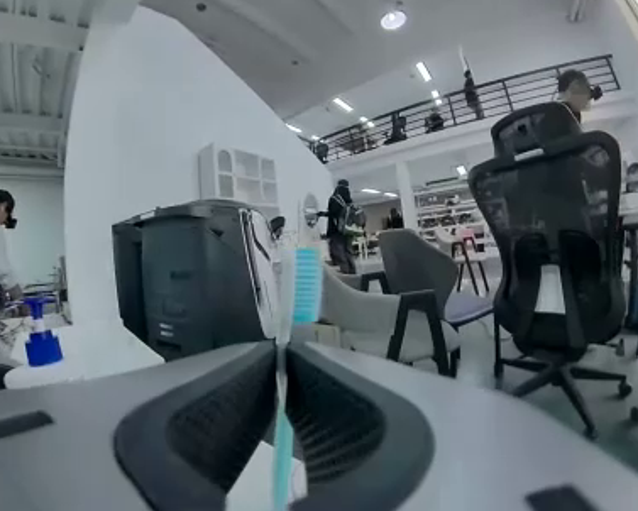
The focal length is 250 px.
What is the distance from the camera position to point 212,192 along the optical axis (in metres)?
2.346

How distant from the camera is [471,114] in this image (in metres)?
4.504

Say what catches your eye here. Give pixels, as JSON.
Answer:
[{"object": "thin teal toothbrush", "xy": [281, 459]}]

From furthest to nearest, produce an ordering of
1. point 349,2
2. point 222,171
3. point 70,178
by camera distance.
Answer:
1. point 349,2
2. point 222,171
3. point 70,178

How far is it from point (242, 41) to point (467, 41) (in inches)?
190.31

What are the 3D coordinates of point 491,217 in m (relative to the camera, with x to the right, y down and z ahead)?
(0.646, -0.125, 0.873)

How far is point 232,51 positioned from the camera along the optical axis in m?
4.438

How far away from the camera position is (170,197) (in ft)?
6.954

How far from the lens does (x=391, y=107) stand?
5.785m

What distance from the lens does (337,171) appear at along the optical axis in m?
6.202

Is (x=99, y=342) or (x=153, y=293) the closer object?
(x=99, y=342)

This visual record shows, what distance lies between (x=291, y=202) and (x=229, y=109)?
1.544 m

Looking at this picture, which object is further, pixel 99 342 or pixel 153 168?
pixel 153 168

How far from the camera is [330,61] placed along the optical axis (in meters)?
5.088

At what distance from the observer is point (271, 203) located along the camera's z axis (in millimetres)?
2979

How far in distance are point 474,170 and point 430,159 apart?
501.5 centimetres

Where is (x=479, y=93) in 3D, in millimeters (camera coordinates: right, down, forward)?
(3372, -3115, 4205)

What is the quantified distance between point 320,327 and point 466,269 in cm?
229.9
